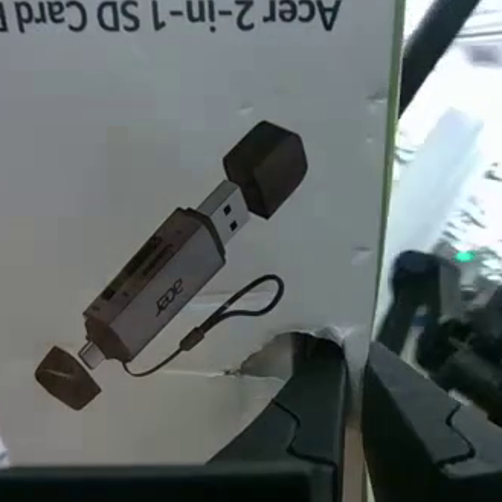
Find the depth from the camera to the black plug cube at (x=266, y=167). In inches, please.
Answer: 3.6 in
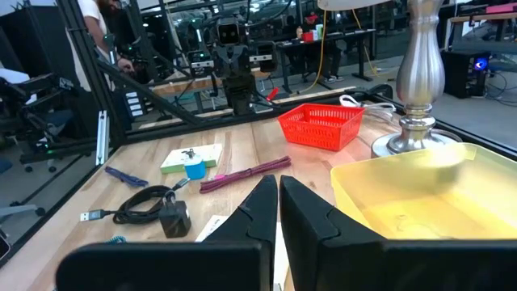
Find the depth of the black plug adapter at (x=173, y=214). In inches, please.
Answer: 13.3 in
